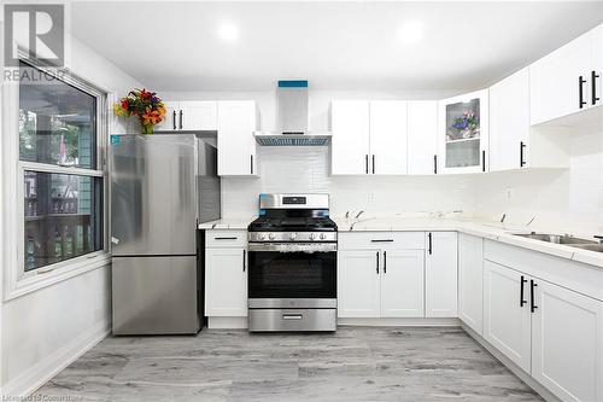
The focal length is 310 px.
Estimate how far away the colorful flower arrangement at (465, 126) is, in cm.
290.7
